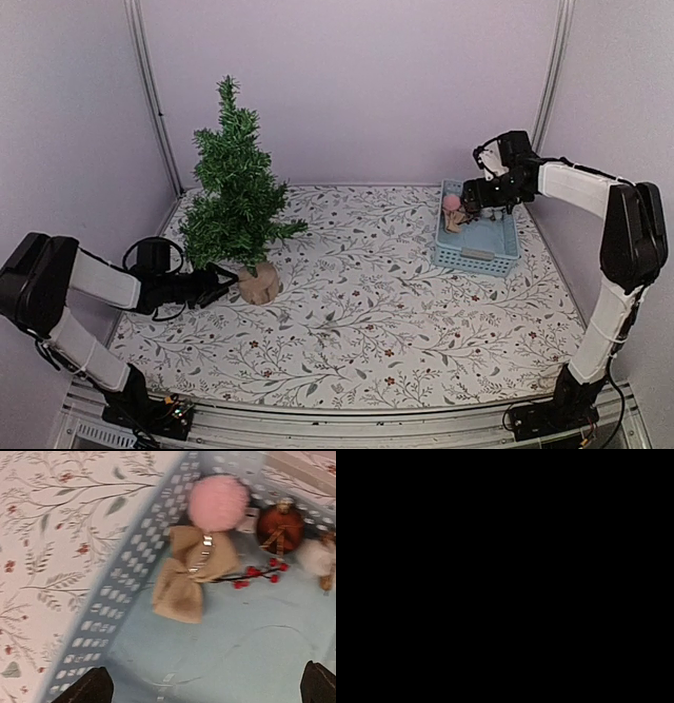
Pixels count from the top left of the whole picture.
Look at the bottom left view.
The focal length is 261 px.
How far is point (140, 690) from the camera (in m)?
0.218
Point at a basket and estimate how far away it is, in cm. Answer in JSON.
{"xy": [132, 566], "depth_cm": 20.5}
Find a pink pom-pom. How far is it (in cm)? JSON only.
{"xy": [217, 502], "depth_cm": 22.7}
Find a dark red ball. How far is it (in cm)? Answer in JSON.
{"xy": [280, 524], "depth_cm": 22.7}
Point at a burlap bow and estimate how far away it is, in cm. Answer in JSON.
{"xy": [193, 570], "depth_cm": 23.4}
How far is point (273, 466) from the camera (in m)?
0.210
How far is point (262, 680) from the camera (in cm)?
21.7
